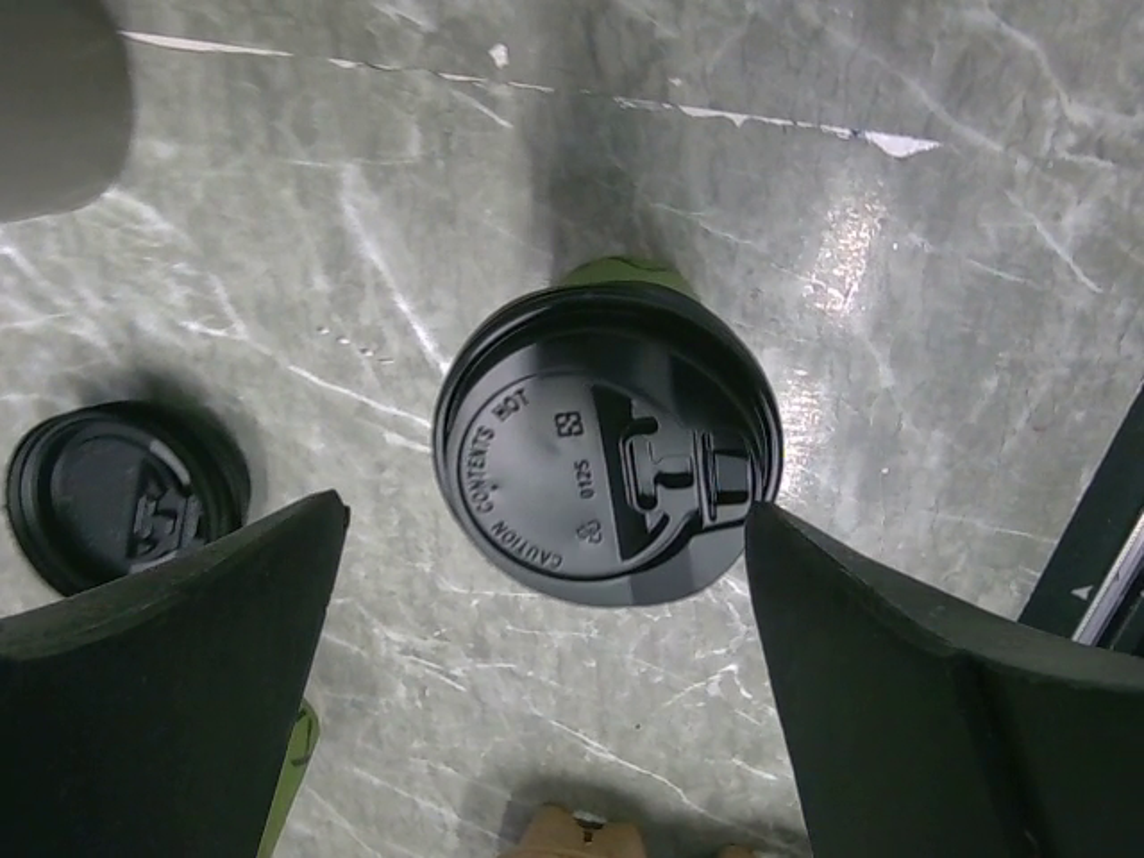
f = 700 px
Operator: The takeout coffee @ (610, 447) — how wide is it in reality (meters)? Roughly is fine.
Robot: 0.09
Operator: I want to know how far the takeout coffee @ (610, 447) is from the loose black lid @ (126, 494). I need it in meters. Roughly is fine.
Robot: 0.24
